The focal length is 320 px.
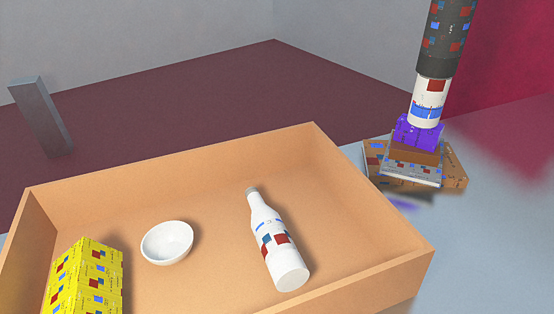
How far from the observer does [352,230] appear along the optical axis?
64.5 centimetres

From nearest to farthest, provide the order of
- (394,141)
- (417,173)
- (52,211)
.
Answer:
(52,211)
(417,173)
(394,141)

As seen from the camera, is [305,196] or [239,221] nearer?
[239,221]

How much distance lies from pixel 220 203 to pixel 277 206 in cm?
13.0

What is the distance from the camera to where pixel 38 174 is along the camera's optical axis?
2.156m

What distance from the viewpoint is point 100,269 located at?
19.99 inches

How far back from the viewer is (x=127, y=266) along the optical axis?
595 millimetres

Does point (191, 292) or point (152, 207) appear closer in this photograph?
point (191, 292)

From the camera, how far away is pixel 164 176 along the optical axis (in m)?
0.691

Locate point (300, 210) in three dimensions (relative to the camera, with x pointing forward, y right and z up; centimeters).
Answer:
(69.4, 5.0, -11.5)

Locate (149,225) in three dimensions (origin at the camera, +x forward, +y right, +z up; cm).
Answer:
(67.4, -26.7, -14.3)

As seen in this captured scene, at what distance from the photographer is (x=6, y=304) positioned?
0.453 metres

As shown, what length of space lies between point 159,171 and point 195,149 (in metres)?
0.087

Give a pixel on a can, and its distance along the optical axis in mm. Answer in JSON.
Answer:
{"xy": [428, 101], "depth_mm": 669}

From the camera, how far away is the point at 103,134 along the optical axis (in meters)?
2.545

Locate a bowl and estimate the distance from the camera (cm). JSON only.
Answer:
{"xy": [167, 243], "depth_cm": 63.0}

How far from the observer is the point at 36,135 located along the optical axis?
2.179m

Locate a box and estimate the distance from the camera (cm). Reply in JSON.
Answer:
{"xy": [417, 135], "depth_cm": 73.5}

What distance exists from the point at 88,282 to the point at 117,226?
215 mm

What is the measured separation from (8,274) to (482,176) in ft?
3.088

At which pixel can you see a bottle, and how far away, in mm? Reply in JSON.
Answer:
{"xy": [276, 244], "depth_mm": 550}
